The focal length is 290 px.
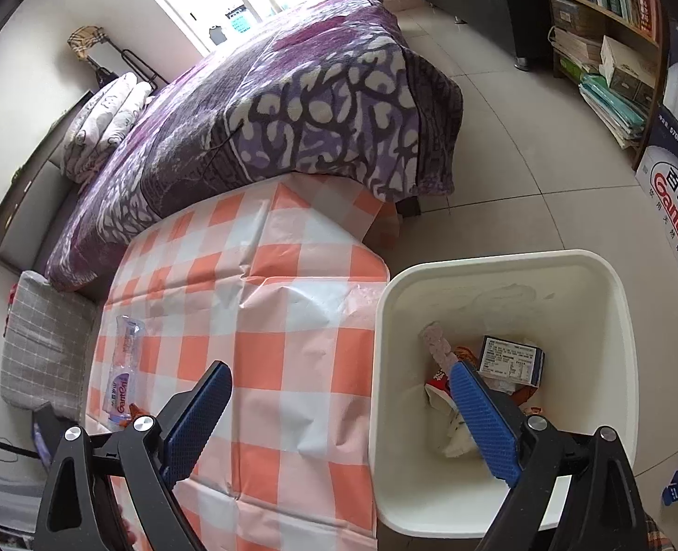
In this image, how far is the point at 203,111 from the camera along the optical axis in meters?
0.446

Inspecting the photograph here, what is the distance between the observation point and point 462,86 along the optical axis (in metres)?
0.732

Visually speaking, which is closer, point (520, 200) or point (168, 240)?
point (168, 240)

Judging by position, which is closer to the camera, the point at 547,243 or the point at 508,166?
the point at 547,243

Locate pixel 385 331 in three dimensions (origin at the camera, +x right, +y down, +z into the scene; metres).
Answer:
(0.039, 0.045, 0.231)

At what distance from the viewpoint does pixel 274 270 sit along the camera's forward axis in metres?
0.311

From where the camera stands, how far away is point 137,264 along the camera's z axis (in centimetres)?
46.7

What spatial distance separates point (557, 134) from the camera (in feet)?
1.707

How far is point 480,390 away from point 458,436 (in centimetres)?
32.6

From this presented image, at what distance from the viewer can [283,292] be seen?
28.5 centimetres

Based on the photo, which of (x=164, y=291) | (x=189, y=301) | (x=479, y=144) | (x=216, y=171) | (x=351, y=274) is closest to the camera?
(x=351, y=274)

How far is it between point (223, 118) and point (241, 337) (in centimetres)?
34.6

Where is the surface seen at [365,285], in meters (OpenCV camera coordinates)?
(0.025, 0.009, 0.273)

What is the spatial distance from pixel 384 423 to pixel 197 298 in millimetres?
268

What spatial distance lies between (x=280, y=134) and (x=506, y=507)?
0.441m

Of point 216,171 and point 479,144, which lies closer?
point 216,171

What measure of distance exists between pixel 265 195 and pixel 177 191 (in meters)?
0.228

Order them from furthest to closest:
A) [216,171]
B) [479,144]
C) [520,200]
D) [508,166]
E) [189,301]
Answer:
[479,144] > [508,166] > [520,200] > [216,171] > [189,301]

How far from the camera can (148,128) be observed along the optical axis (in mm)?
780

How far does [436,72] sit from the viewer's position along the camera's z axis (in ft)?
1.046

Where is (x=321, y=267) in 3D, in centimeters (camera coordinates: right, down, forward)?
(-1.8, -0.9, 30.3)

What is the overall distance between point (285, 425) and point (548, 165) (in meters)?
0.721

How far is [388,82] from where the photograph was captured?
1.024ft
